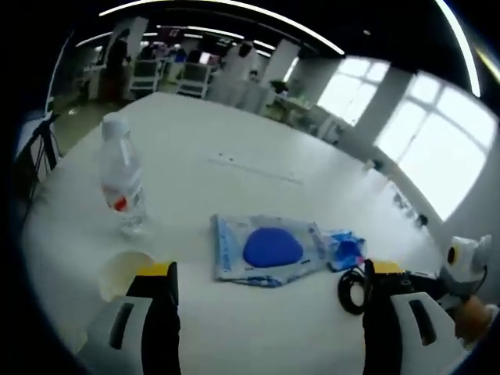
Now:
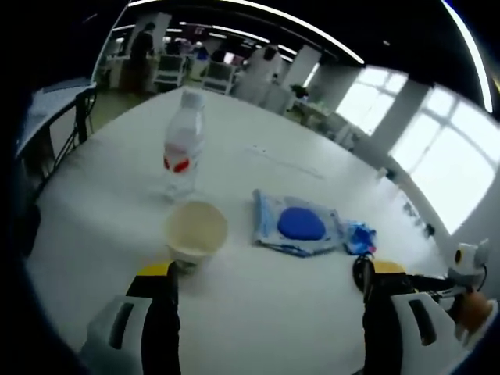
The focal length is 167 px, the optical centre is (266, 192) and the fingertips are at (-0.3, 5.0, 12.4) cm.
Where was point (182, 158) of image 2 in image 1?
[118, 197]
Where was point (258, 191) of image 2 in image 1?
[216, 217]
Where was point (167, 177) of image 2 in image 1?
[115, 214]
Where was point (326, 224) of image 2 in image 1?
[303, 244]
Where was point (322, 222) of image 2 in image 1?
[298, 242]
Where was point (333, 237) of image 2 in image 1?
[313, 258]
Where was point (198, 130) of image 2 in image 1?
[126, 161]
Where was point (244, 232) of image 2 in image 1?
[205, 265]
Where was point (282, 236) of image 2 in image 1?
[248, 266]
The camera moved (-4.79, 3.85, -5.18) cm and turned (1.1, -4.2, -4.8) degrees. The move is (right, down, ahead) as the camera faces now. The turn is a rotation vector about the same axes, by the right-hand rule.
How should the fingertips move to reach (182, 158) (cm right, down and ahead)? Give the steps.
Match in image 1: (118, 197)
Lens distortion: too large to triangulate
Depth: about 19.6 cm
Right of the camera: about -11.1 cm
Down from the camera: about -4.4 cm
From the fingertips = (right, down, depth) - fingertips = (-11.1, -4.4, 19.6) - (-0.3, 5.0, 12.4) = (-10.8, -9.4, 7.2) cm
Between the fingers? no
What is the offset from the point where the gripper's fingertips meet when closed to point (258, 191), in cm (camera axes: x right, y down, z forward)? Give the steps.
Match in image 1: (216, 217)
Lens distortion: small
Corrected for the turn = (216, 217) rotated by (-1.1, 4.2, 4.8) degrees = (227, 216)
Disparity in x = 227 - 258 = -31 px
Pixels from centre = 227 - 266 = -39 px
Depth = (focal length * move right - pixels from centre * move ahead) / disparity = (167 * (-4.79) - (-39) * (-5.18)) / (-31) = (-799.93 - 202.02) / (-31) = -1001.95 / (-31) = 32.3 cm
Right of the camera: about -1.7 cm
Down from the camera: about -0.1 cm
From the fingertips = (right, down, depth) - fingertips = (-1.7, -0.1, 32.3) - (-0.3, 5.0, 12.4) = (-1.4, -5.1, 19.9) cm
Between the fingers? no
